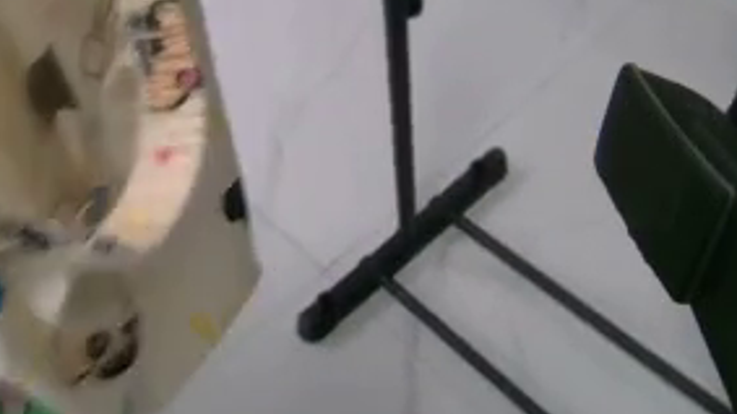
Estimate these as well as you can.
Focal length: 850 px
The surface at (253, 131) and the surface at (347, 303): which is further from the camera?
It would be the surface at (253, 131).
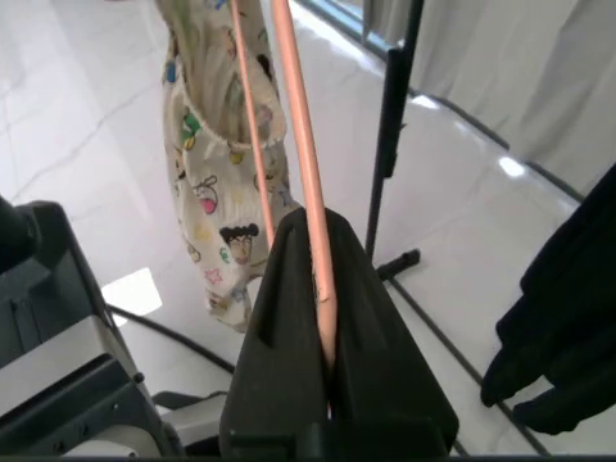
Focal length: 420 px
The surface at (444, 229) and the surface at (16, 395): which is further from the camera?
It would be the surface at (444, 229).
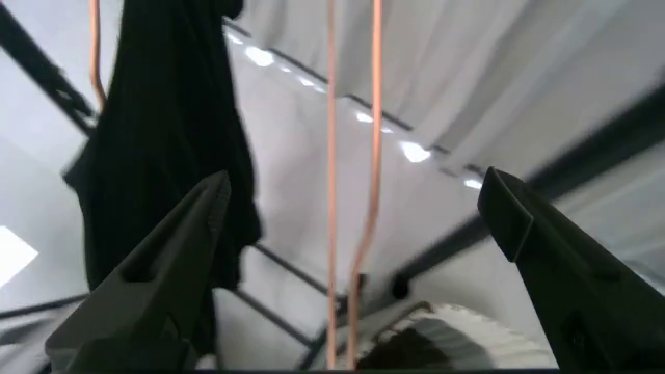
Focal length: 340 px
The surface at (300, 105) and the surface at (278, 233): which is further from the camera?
It would be the surface at (300, 105).
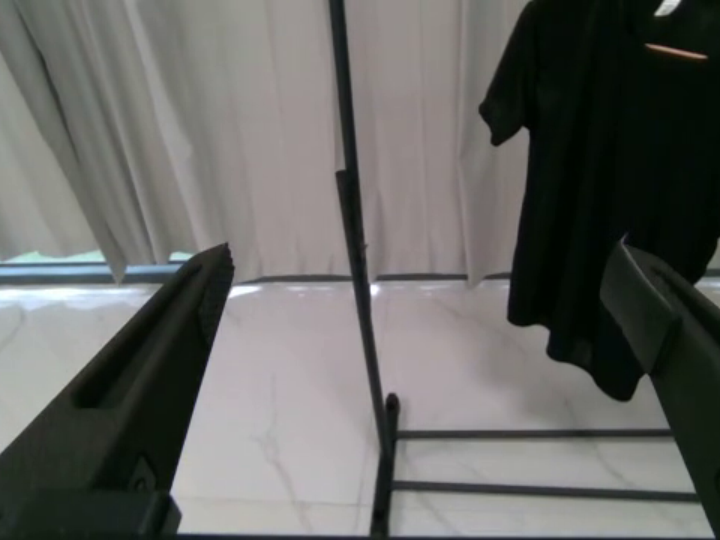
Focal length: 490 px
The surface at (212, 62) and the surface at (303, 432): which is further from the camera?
It would be the surface at (212, 62).
